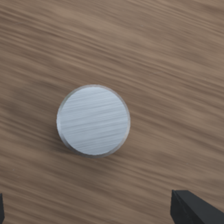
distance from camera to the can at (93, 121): 26.9 centimetres.
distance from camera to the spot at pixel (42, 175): 28.6 centimetres.
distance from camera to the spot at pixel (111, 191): 29.7 centimetres.
